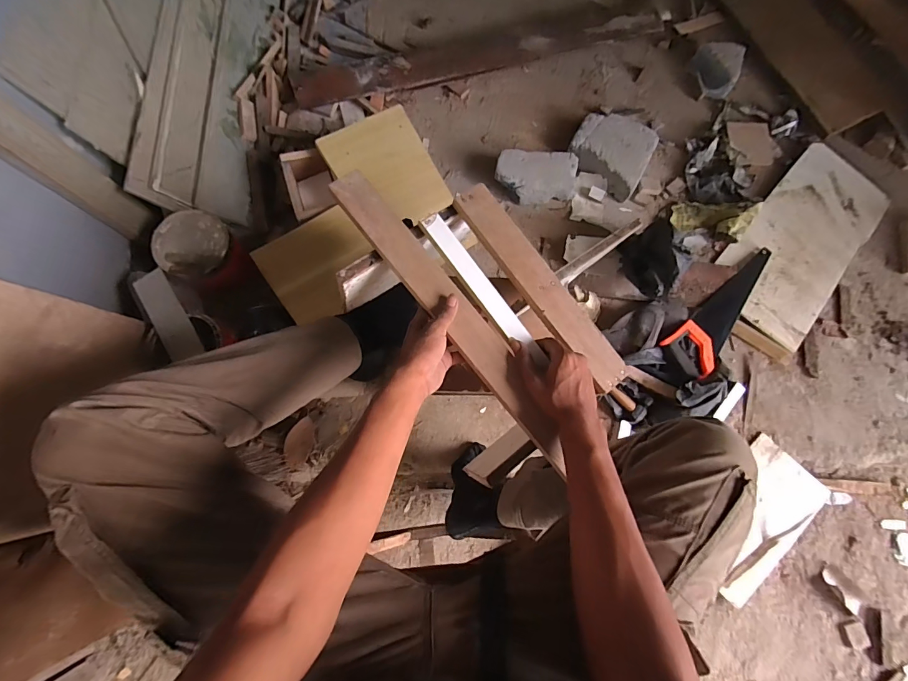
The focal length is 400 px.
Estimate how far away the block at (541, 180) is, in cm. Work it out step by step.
Edges: (494, 177), (576, 177)
Actual span ≈ 21.4 cm
Span in pixels = 576 - 494 = 82 px
Depth = focal length * actual span / span in pixels = 400 * 21.4 / 82 = 104.4 cm
